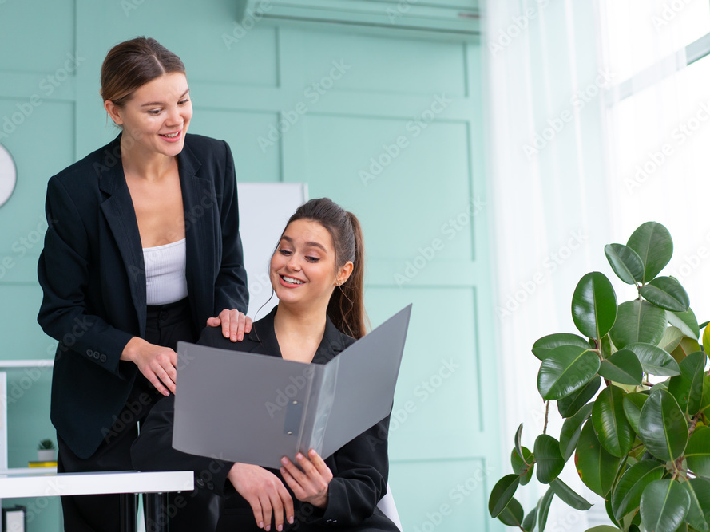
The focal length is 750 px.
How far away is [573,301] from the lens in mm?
1426

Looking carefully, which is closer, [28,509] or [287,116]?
[28,509]

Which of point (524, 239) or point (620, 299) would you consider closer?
point (620, 299)

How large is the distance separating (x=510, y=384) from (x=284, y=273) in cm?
235

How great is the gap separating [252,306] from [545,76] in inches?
70.6

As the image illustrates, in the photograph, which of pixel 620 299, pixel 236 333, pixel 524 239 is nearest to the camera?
pixel 236 333

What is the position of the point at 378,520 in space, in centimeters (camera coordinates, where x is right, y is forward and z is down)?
(5, 142, 49)

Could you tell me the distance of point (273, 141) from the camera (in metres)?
3.79

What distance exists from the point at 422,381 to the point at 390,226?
2.74ft

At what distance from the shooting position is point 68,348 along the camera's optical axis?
1568 mm

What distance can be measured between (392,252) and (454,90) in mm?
997

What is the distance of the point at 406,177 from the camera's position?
402cm

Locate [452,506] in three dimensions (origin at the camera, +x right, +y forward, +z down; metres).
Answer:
(0.50, 3.82, 1.23)

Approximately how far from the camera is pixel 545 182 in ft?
11.8

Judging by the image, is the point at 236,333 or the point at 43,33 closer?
the point at 236,333

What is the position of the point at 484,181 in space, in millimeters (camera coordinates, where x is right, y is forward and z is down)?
(719, 4154, -471)

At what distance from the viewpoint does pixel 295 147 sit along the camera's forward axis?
3816 mm

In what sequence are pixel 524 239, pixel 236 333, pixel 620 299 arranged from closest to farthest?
pixel 236 333 → pixel 620 299 → pixel 524 239

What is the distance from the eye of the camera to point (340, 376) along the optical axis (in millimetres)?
1171

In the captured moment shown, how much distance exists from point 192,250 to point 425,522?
2609 millimetres

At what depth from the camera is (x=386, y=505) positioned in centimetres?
150

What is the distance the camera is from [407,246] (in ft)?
13.0

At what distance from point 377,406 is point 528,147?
103 inches
